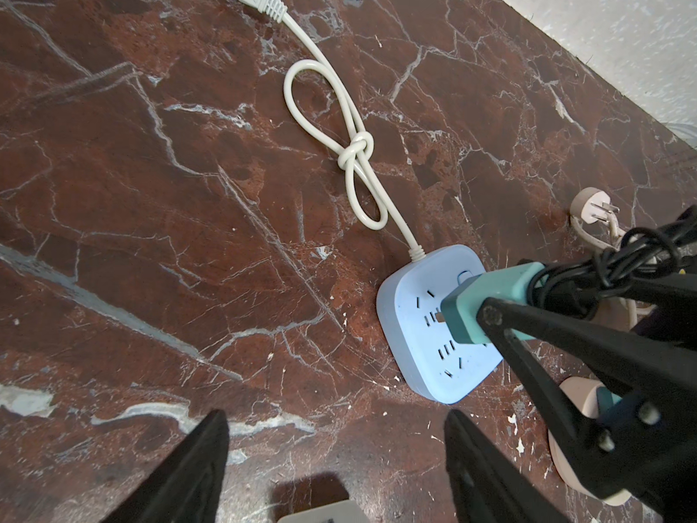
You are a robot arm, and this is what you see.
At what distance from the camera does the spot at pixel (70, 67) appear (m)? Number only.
0.168
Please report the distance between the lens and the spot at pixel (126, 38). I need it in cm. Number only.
18.4
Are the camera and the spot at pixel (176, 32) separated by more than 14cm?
yep
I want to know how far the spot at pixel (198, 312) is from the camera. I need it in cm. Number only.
17.9
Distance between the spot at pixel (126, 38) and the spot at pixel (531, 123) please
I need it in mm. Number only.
412
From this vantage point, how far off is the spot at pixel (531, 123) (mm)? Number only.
368
